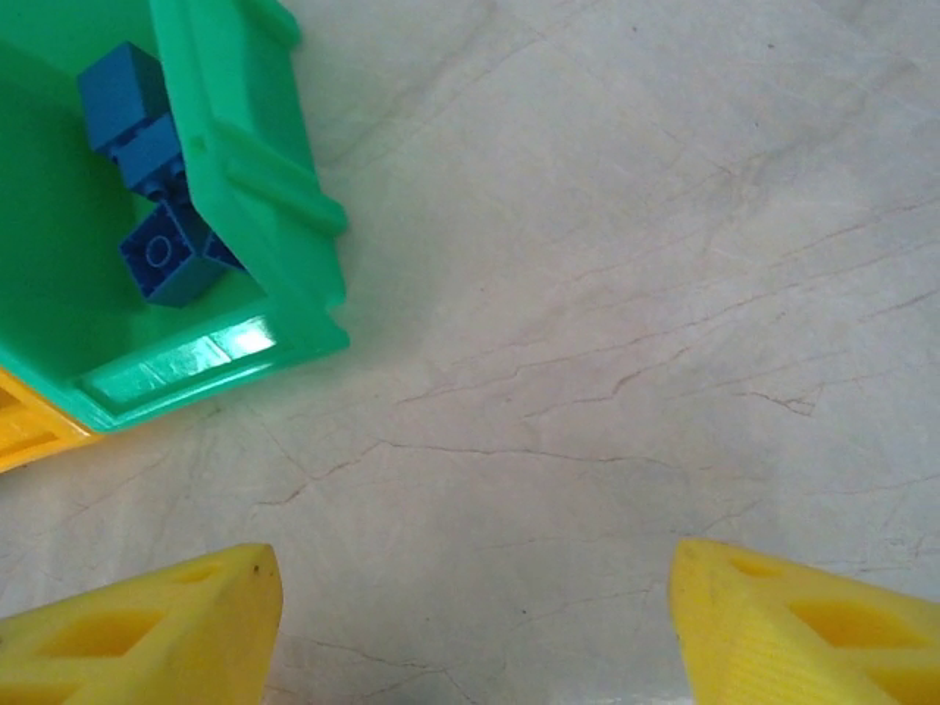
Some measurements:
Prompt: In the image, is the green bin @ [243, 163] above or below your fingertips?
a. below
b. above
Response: b

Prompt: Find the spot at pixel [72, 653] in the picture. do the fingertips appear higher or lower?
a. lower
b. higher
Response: b

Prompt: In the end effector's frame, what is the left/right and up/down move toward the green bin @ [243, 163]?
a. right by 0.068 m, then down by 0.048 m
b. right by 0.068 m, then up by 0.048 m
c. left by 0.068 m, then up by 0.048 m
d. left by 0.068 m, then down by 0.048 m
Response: c

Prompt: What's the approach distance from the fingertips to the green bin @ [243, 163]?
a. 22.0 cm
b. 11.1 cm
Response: b

